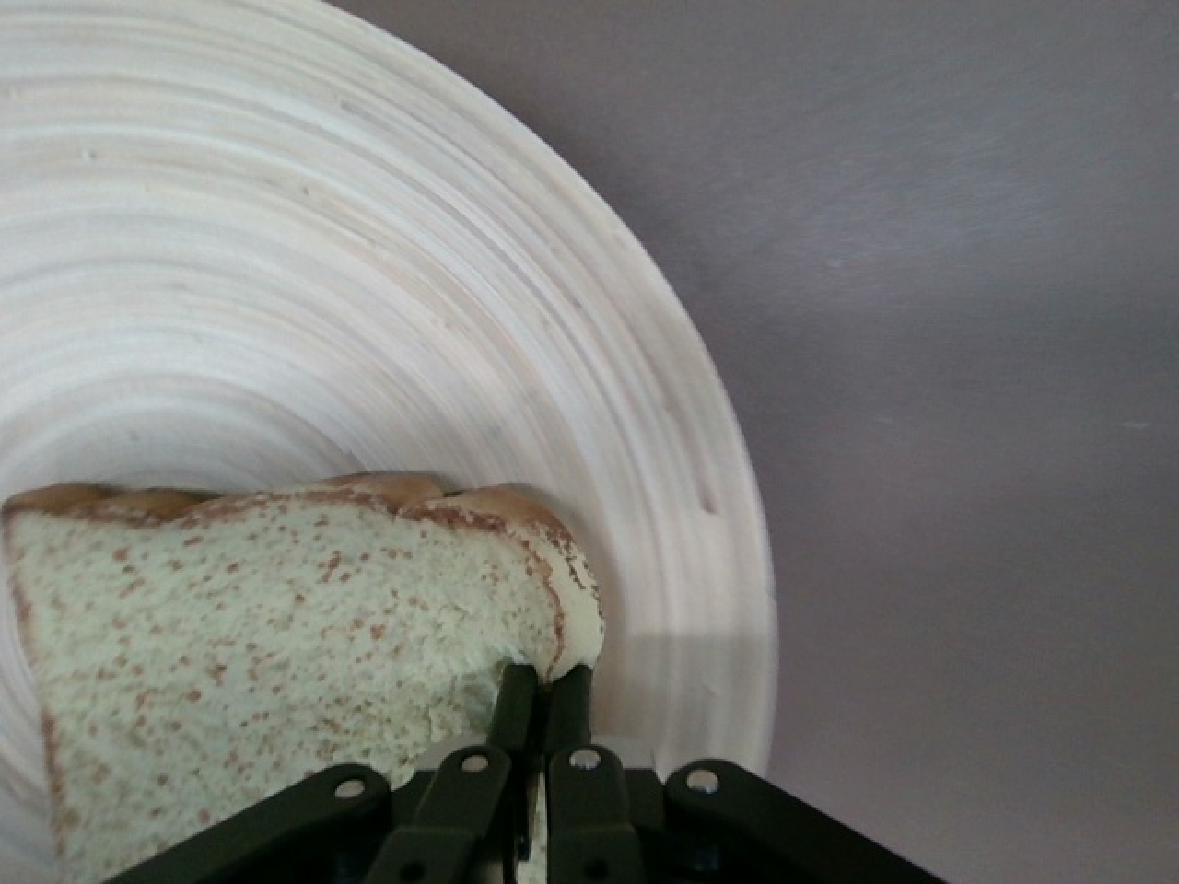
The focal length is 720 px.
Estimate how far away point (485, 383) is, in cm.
16.6
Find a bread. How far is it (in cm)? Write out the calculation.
Location: (227, 645)
Endpoints: (37, 690), (596, 596)
Span in pixels = sqrt((596 - 37)^2 + (690 - 596)^2) = 567 px
Actual span ≈ 13.3 cm
Depth = focal length * actual span / span in pixels = 720 * 13.3 / 567 = 16.9 cm
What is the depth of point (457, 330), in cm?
16.4
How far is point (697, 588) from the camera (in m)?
0.164
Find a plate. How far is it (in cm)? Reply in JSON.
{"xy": [297, 262], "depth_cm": 16.3}
